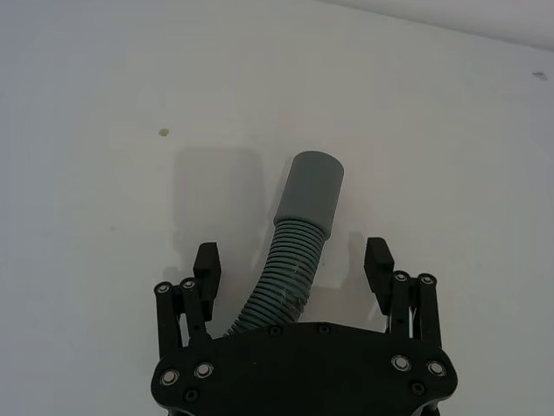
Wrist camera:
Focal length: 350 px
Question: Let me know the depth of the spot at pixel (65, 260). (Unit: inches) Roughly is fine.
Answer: 7 inches

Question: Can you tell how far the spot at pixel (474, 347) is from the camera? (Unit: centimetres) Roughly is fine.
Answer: 17 centimetres

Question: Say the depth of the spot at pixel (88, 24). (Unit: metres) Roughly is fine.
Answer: 0.25 metres

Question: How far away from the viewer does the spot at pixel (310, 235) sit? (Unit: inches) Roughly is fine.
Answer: 6 inches

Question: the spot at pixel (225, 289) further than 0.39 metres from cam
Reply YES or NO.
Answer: NO

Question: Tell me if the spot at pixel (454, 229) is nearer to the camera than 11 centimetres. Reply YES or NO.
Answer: NO

